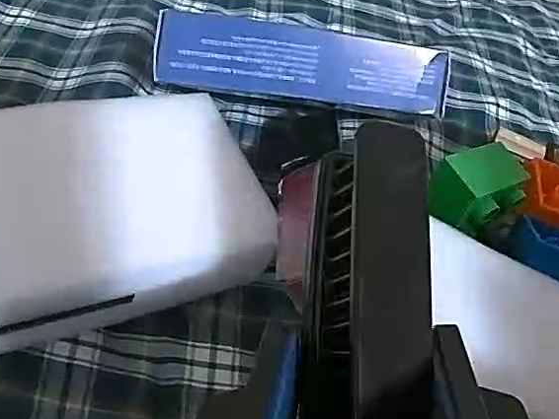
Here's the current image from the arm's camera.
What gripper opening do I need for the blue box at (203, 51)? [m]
0.025 m
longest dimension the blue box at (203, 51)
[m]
0.100 m
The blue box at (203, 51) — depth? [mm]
189 mm
